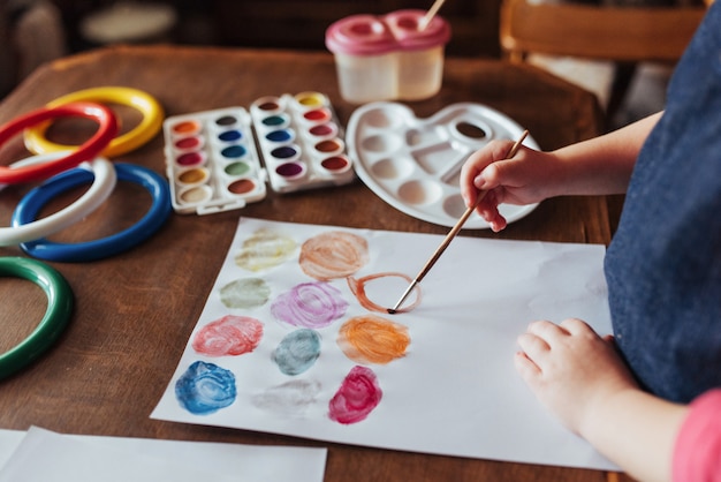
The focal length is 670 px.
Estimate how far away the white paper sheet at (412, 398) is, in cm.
57.7
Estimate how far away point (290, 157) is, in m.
0.812
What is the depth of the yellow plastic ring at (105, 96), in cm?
87.5
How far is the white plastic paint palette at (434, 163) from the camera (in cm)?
80.8
